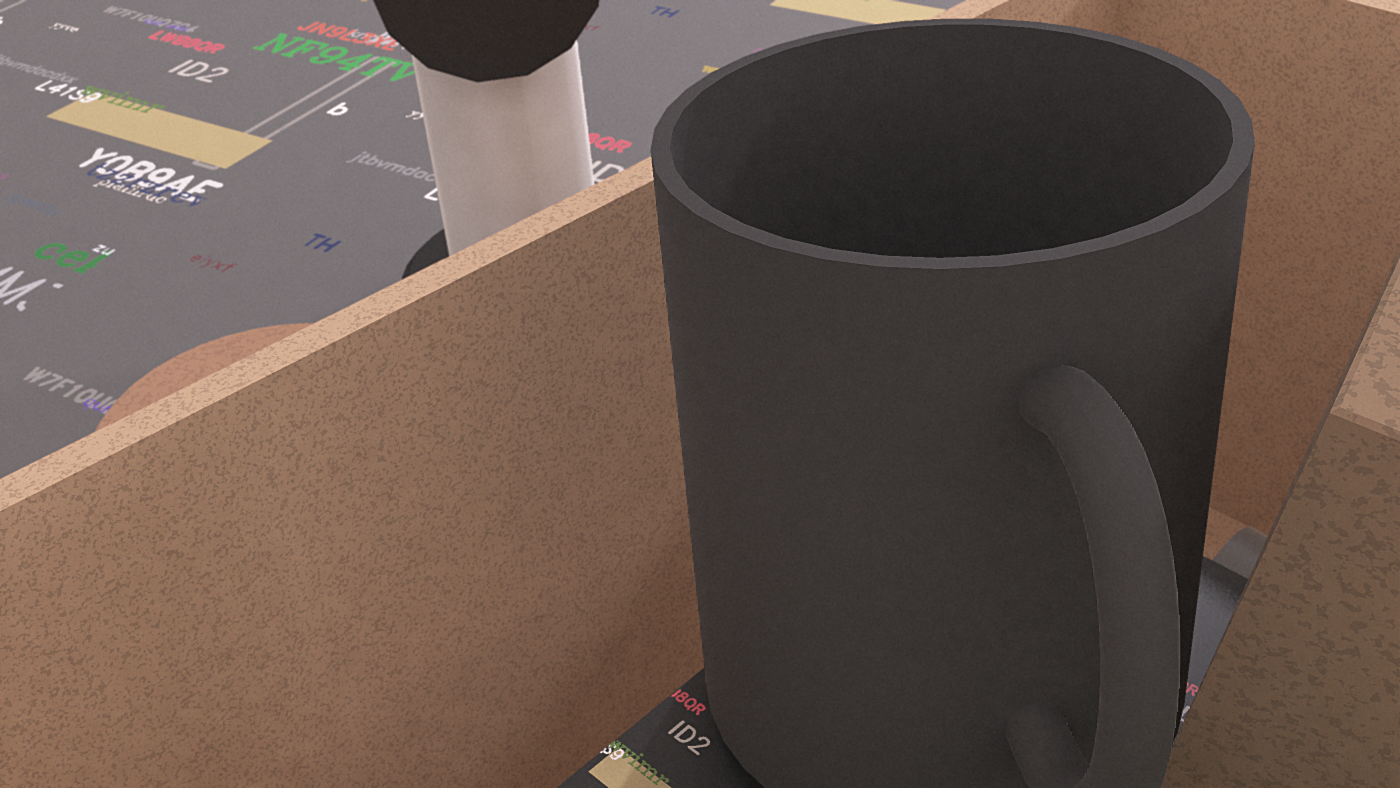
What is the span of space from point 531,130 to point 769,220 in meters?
0.240

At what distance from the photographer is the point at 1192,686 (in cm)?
30.4

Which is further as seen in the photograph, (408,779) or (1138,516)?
(408,779)

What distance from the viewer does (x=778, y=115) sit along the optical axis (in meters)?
0.279

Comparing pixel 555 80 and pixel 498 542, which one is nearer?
pixel 498 542

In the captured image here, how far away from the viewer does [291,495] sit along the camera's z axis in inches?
11.61

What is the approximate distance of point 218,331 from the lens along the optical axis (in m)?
0.609

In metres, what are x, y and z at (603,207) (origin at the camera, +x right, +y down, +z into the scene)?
(-0.020, -0.038, 0.322)

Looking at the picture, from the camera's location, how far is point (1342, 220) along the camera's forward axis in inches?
15.96

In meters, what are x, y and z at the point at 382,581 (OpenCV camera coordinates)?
(-0.064, 0.038, 0.320)

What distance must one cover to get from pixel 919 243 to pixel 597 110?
46.0 cm

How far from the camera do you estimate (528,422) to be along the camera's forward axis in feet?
1.088

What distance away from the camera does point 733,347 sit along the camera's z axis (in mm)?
230

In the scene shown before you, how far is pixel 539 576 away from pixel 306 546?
2.60 inches

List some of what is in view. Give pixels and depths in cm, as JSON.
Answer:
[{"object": "mug", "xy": [941, 391], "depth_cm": 21.6}]

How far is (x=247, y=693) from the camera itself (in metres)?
0.307

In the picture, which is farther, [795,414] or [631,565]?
[631,565]
